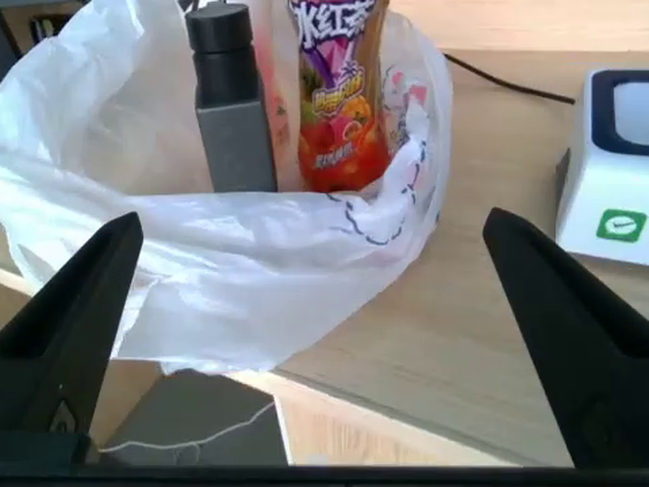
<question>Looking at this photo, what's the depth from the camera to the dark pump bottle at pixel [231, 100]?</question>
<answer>201 mm</answer>
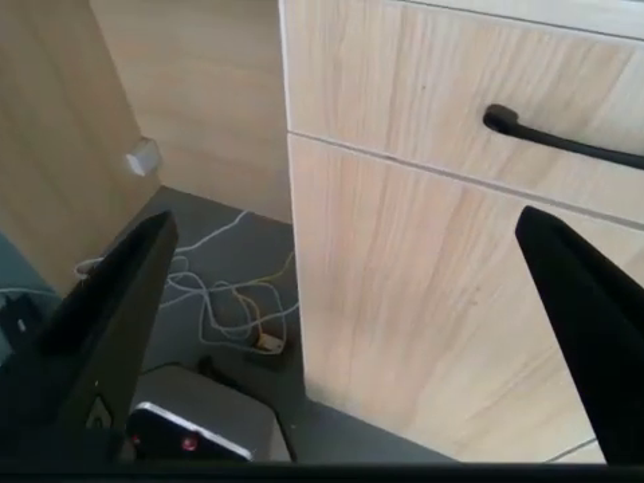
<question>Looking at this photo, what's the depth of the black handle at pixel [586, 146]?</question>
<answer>300 mm</answer>
